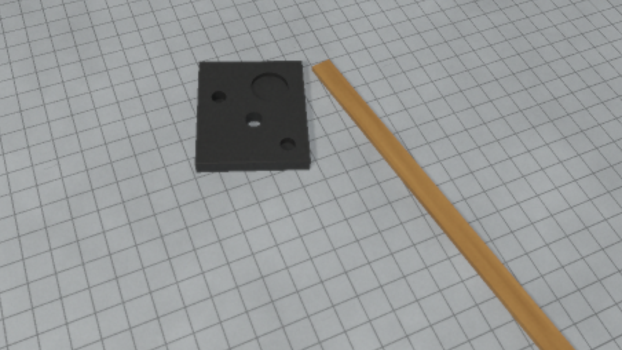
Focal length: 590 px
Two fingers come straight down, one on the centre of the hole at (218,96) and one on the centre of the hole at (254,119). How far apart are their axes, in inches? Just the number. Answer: 1
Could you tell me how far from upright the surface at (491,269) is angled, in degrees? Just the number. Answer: 90
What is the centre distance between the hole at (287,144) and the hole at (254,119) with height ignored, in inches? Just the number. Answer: 1
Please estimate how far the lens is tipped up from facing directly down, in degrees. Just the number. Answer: 31
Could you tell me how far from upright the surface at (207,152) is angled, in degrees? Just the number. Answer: 90
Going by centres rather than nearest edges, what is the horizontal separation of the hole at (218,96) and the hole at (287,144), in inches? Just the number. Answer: 2
